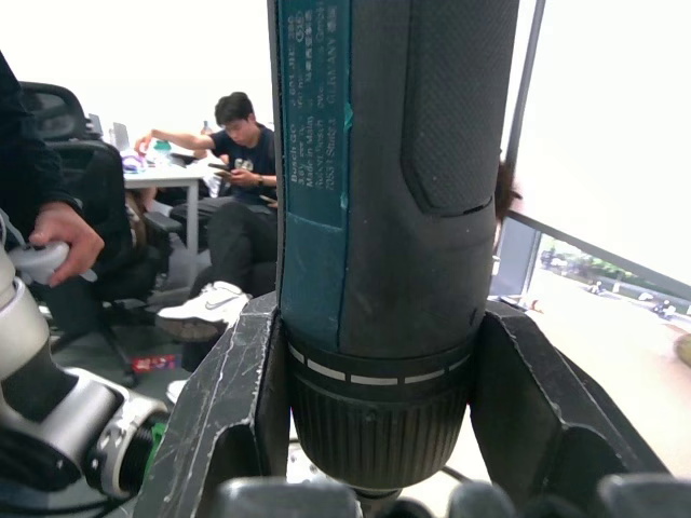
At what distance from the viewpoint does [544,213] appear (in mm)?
1125

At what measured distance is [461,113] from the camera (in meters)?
0.06

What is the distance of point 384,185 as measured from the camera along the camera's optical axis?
61 mm

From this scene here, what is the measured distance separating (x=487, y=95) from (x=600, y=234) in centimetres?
103.0

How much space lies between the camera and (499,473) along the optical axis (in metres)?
0.07

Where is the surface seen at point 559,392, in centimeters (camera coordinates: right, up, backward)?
(3.1, -2.0, -6.1)

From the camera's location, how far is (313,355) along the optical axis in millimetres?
74

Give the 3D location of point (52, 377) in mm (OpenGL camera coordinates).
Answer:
(-213, -88, -301)

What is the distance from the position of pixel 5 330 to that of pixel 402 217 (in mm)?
307

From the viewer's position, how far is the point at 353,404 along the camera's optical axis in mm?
74

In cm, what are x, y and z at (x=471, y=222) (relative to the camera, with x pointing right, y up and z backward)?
(1.9, 0.5, -6.7)

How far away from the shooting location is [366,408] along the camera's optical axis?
0.243 ft

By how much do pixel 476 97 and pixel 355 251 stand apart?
0.03m

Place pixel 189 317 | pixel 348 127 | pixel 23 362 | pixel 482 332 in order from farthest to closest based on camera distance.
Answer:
pixel 189 317 → pixel 23 362 → pixel 482 332 → pixel 348 127

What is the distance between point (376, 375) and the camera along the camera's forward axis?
0.233 ft

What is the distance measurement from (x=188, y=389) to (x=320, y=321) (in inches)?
0.88

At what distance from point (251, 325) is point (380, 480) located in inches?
1.58

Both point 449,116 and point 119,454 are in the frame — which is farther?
point 119,454

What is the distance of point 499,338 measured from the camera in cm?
7.5

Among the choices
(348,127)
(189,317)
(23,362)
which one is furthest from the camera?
(189,317)

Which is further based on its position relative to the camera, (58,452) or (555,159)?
(555,159)

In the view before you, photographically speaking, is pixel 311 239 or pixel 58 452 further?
pixel 58 452

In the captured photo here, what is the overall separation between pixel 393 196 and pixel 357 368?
0.03 m
